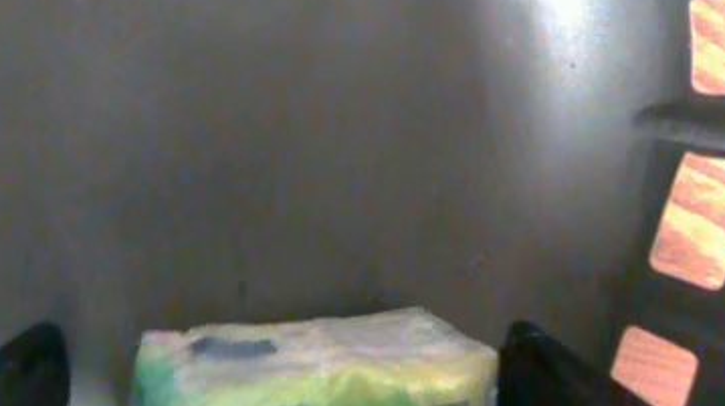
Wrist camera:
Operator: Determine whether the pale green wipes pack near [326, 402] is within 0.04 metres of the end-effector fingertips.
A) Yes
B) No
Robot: A
